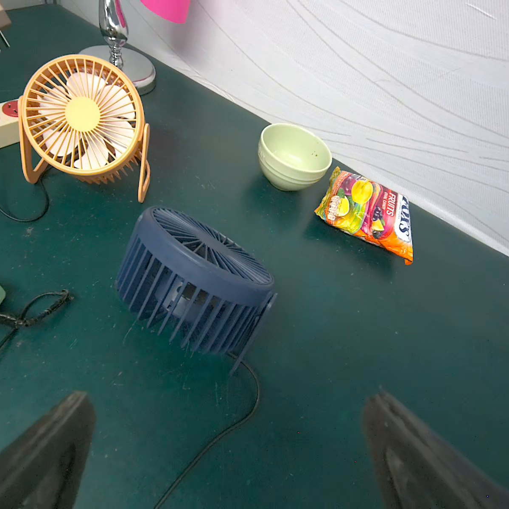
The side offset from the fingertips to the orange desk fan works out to 17 centimeters to the left.
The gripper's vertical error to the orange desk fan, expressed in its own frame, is 6 centimeters up.
